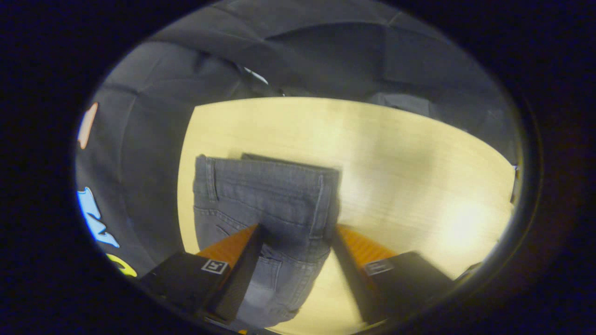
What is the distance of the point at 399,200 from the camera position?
9.6 centimetres

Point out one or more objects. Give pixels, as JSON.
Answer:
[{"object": "waist", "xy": [260, 174]}, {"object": "table", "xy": [400, 154]}]

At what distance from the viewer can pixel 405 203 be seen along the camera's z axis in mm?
94
